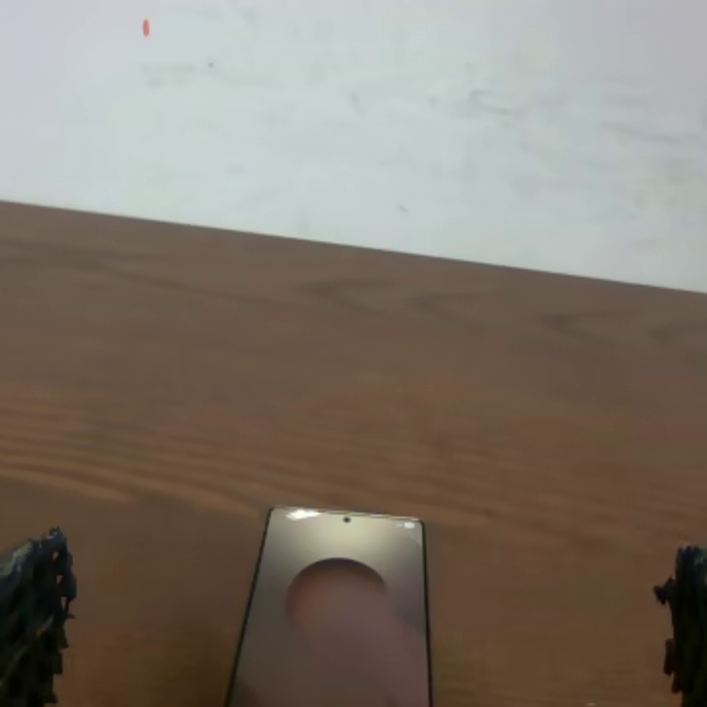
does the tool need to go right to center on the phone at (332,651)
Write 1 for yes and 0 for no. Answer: 0
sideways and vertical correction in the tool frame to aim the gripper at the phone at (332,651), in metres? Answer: Left 0.020 metres; down 0.154 metres.
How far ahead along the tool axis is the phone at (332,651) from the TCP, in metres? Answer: 0.112 metres.
